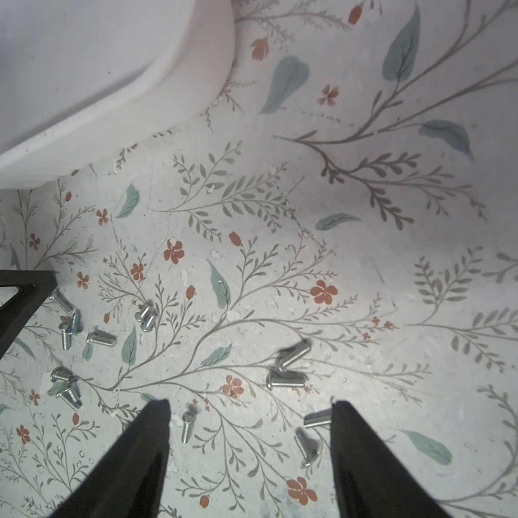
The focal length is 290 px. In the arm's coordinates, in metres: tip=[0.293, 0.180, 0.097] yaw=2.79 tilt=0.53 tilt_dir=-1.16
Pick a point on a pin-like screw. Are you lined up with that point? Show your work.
Pin-like screw: pixel (278, 378)
Going straight down, the gripper lands at: (304, 330)
Error right in the picture ≈ -0.014 m
Error up in the picture ≈ -0.030 m
Picture right, in the arm's axes = (cos(yaw), sin(yaw)) = (cos(2.79), sin(2.79)) = (-0.939, 0.344)
Picture up, in the arm's axes = (-sin(yaw), cos(yaw)) = (-0.344, -0.939)
Move = error right × picture right + error up × picture up = -0.014 × (-0.939, 0.344) + (-0.030) × (-0.344, -0.939) = (0.023, 0.023) m
Target = tip + move = (0.293, 0.180) + (0.023, 0.023) = (0.316, 0.203) m
Distance to move = √(0.023² + 0.023²) = 0.033 m
Lined up (within 0.02 m)? 0.033 ≥ 0.02, so no
